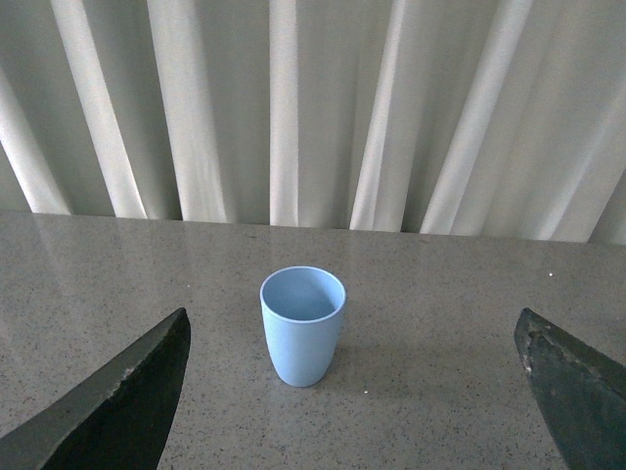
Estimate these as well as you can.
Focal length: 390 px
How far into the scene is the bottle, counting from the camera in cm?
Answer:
Not in this picture
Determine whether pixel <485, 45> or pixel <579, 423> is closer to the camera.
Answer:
Pixel <579, 423>
